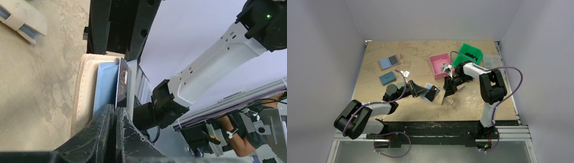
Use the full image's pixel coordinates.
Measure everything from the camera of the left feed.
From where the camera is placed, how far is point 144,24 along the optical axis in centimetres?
22.1

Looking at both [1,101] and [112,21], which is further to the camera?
[1,101]

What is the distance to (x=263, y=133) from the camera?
0.90m

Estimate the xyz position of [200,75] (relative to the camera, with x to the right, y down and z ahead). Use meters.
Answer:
(0.114, -0.013, 0.452)

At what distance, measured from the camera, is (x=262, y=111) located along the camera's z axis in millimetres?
887

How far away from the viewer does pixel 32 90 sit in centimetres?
31.4

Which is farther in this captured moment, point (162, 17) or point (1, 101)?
point (162, 17)

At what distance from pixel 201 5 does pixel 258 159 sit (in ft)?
9.25

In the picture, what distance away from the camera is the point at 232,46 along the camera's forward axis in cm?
40.6

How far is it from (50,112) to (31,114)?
0.123 feet

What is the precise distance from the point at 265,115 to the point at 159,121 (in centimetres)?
57.1

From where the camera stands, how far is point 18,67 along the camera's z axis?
307 millimetres

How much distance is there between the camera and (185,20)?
71.5cm

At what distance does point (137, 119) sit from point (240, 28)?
302 millimetres

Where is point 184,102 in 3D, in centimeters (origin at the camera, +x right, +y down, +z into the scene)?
(8.9, 4.5, 48.3)

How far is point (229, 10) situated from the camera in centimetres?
68.3

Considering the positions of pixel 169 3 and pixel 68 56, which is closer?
pixel 68 56
